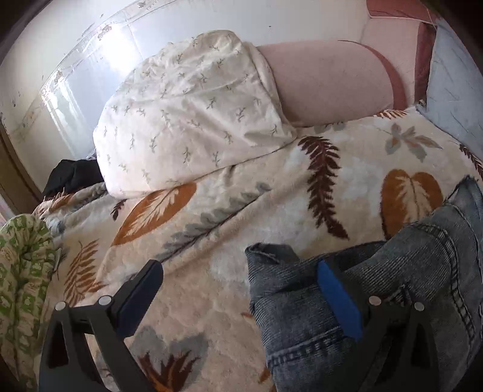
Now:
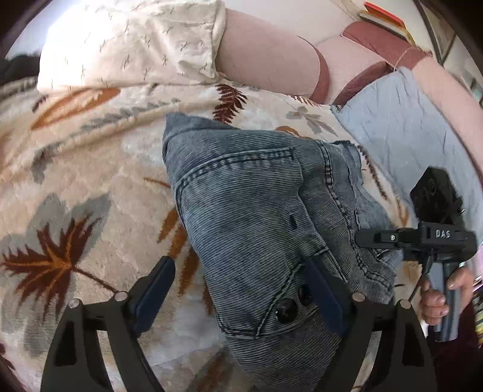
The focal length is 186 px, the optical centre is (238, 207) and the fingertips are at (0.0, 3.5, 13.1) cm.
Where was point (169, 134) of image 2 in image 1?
[254, 292]
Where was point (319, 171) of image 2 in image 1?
[443, 292]
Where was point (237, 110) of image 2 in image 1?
[334, 173]
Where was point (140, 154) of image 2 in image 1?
[233, 282]
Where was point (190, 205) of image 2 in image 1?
[280, 387]
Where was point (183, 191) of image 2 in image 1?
[274, 368]
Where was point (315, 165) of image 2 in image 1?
[437, 288]
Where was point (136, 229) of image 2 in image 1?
[237, 371]
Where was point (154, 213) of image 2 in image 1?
[255, 354]
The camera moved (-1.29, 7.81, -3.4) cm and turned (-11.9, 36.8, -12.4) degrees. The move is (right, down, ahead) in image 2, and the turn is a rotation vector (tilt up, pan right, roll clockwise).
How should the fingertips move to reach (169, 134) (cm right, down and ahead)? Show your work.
In image 1: (254, 292)
Lens distortion: too large to triangulate
Depth ≈ 12.9 cm
Right of the camera ≈ -5.4 cm
Down from the camera ≈ -5.7 cm
Offset = (right, down, depth) - fingertips = (-5.4, -5.7, 12.9) - (0.0, 3.5, 13.1) = (-5.4, -9.2, -0.2) cm
Would the fingertips close on that exact spot? no
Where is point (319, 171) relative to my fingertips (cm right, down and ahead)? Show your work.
In image 1: (443, 292)
Lens distortion: too large to triangulate
Depth ≈ 14.7 cm
Right of the camera ≈ 6.9 cm
Down from the camera ≈ -3.1 cm
Offset = (right, down, depth) - fingertips = (6.9, -3.1, 14.7) - (0.0, 3.5, 13.1) = (6.9, -6.6, 1.6) cm
Would the fingertips close on that exact spot? no
